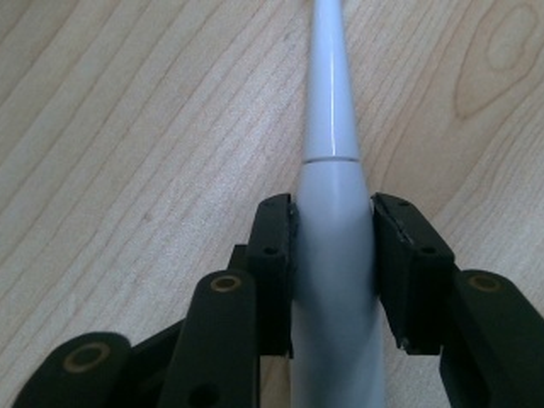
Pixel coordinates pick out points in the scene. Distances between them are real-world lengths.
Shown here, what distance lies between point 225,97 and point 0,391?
0.109 meters

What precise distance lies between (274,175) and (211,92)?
0.032 m

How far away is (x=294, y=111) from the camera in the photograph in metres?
0.114

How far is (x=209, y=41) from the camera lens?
0.115 metres

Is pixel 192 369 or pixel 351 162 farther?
pixel 351 162

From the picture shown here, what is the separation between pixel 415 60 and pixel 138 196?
0.314ft

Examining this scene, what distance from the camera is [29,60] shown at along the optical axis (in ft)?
0.379

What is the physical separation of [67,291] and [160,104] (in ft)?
0.205

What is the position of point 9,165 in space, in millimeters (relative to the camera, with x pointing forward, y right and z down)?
(115, -78, -11)

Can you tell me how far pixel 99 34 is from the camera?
115 millimetres

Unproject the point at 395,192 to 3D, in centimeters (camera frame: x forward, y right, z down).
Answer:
(11.2, 3.8, -0.3)

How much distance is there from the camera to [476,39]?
0.114 m

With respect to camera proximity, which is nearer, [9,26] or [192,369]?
[192,369]

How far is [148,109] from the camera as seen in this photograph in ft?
0.375

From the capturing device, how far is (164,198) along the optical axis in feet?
0.372

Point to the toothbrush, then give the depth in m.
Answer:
(330,211), 0.086 m

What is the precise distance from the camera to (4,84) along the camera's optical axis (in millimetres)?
115

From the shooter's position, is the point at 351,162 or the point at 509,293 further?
the point at 351,162
